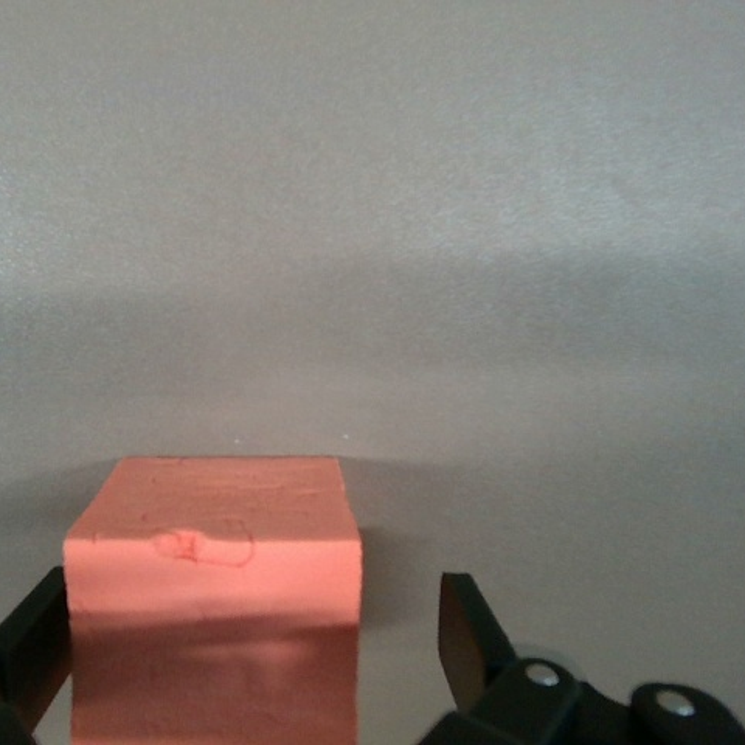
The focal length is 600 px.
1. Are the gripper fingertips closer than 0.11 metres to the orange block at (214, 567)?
Yep
